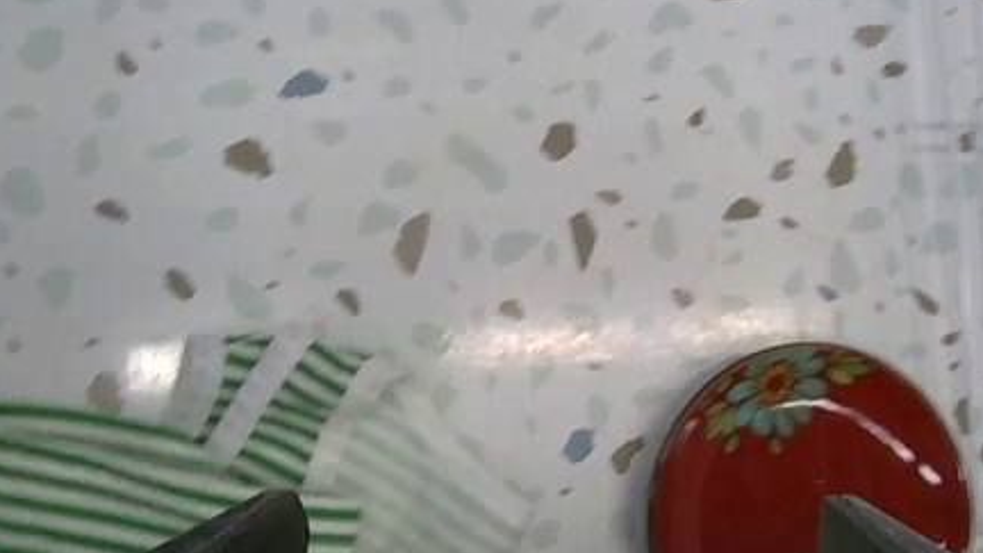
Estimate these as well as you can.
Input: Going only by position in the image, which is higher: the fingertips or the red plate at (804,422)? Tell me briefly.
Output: The red plate at (804,422) is higher in the image.
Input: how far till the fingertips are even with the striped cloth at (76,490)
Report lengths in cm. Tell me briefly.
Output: 10.0 cm from the fingertips.
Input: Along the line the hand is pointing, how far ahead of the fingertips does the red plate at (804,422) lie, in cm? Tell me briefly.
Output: About 16.9 cm along the axis.
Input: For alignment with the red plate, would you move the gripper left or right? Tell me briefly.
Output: My answer: right.
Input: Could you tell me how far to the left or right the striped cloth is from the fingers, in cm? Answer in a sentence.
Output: It's 18.7 cm left.
